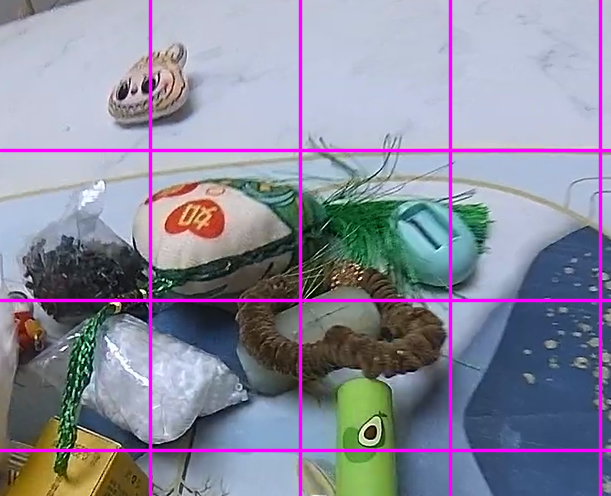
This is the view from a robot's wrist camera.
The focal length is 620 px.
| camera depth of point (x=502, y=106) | 0.323 m. |
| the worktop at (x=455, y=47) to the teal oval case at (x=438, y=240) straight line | 0.195 m. |
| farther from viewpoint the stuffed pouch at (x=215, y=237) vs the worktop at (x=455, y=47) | The worktop. |
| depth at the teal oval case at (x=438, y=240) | 0.237 m. |
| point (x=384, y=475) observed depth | 0.132 m. |
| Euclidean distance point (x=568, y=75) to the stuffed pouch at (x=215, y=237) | 0.245 m. |
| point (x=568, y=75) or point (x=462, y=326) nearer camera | Point (x=462, y=326). |
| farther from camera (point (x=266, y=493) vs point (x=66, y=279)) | Point (x=66, y=279). |
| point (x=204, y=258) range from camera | 0.217 m. |
